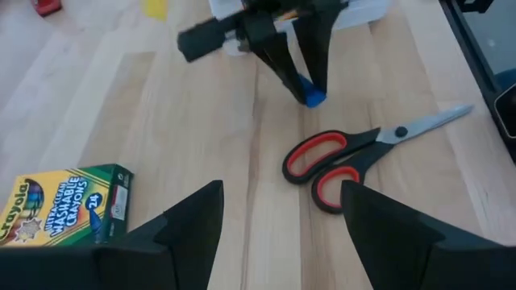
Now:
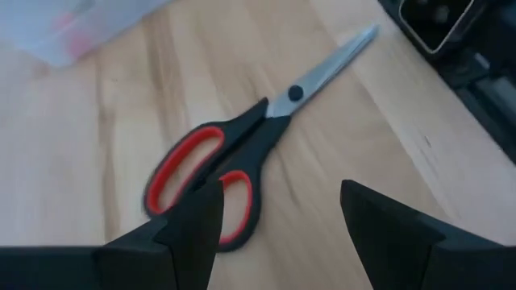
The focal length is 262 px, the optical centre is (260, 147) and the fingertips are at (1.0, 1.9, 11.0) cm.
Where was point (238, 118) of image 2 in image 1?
[358, 135]
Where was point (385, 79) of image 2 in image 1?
[468, 143]
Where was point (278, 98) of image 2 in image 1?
[387, 131]
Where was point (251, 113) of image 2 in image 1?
[368, 134]
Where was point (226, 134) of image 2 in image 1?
[347, 142]
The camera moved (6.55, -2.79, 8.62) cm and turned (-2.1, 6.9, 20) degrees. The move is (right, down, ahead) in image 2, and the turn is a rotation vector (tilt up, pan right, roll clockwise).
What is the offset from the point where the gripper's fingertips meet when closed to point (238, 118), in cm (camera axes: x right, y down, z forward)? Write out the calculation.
Match in image 1: (358, 135)
Lens distortion: small
Corrected for the turn = (358, 135) rotated by (2.1, -6.9, -20) degrees = (313, 100)
Shift in x = 313 − 238 = 75 px
Pixels from centre = 313 − 260 = 53 px
Depth = (focal length × move right − pixels from centre × move ahead) ÷ shift = (262 × 6.55 − 53 × 8.62) ÷ 75 = (1716.1 − 456.86) ÷ 75 = 1259.24 ÷ 75 = 16.8 cm
Right of the camera = (x − centre x) × depth ÷ focal length = (238 − 260) × 16.8 ÷ 262 = -1.4 cm
Down from the camera = (y − centre y) × depth ÷ focal length = (118 − 147) × 16.8 ÷ 262 = -1.9 cm
Offset = (right, down, depth) − fingertips = (-1.4, -1.9, 16.8) − (1.0, 1.9, 11.0) = (-2.4, -3.8, 5.8) cm
Between the fingers? no
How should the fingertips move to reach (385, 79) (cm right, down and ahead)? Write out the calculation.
Match in image 1: (468, 143)
Lens distortion: small, but the point shifts too little to triangulate reliably
Depth ≈ 16.7 cm
Right of the camera = (x − centre x) × depth ÷ focal length = (385 − 260) × 16.7 ÷ 262 = 8.0 cm
Down from the camera = (y − centre y) × depth ÷ focal length = (79 − 147) × 16.7 ÷ 262 = -4.3 cm
Offset = (right, down, depth) − fingertips = (8.0, -4.3, 16.7) − (1.0, 1.9, 11.0) = (7.0, -6.2, 5.7) cm
Between the fingers? no
